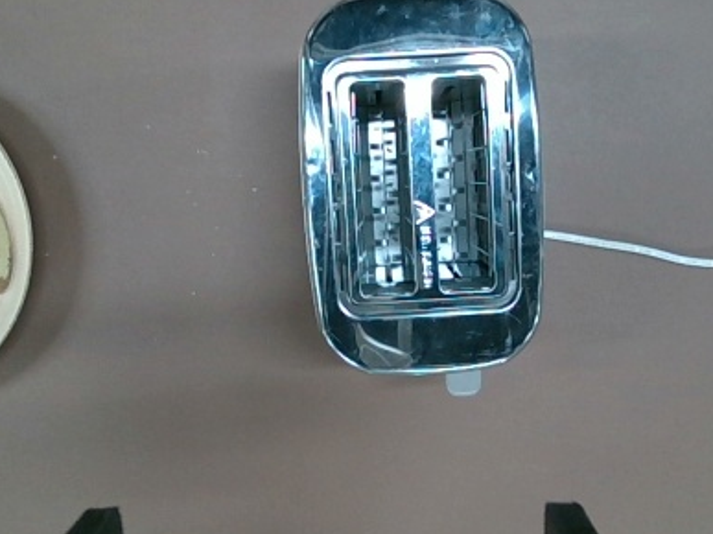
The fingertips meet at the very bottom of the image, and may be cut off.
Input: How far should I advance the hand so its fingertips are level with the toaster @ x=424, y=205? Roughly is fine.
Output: 31 cm
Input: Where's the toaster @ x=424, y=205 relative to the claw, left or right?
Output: Right
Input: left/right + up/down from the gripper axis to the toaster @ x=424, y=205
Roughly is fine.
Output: Right: 4 cm and up: 6 cm
